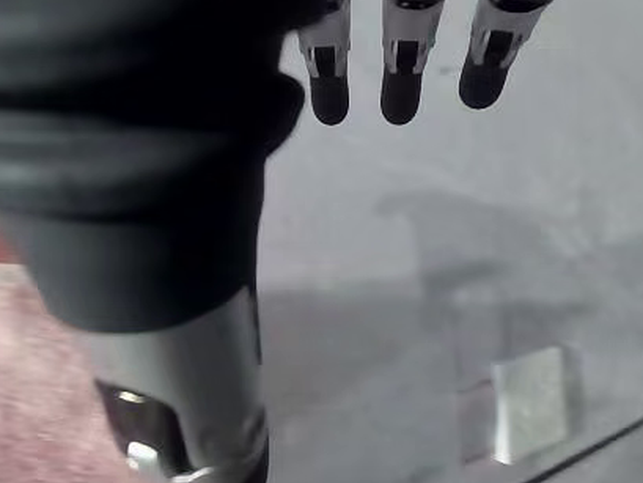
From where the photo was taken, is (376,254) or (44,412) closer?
(44,412)

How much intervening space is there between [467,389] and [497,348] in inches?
1.60

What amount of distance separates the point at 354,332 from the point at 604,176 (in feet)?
0.970

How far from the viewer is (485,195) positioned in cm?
35.8

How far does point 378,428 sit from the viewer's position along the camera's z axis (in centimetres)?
30.2

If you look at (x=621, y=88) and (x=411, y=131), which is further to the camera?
(x=621, y=88)

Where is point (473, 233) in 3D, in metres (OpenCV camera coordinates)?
(0.113, -0.006, 0.351)

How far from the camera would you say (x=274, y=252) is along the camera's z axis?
27.3 centimetres

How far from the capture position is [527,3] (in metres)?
0.106

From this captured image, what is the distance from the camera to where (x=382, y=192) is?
31.4 centimetres

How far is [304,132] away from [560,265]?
250 mm

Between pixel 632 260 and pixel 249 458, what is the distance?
47.6cm

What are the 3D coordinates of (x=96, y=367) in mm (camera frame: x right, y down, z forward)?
(-29, 16, 62)

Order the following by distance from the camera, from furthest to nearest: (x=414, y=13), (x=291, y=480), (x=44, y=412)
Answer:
(x=291, y=480) → (x=44, y=412) → (x=414, y=13)

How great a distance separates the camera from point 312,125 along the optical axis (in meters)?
0.291

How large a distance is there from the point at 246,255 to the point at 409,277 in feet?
0.878

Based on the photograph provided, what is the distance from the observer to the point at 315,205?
28.8 centimetres

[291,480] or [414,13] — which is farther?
[291,480]

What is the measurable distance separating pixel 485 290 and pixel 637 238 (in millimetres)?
206

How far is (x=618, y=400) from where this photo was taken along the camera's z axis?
1.374 ft

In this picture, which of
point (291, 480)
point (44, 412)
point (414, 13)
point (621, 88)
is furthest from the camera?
point (621, 88)

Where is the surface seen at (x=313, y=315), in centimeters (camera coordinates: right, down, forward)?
(-0.5, 4.4, 28.3)

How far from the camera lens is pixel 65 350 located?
220 millimetres
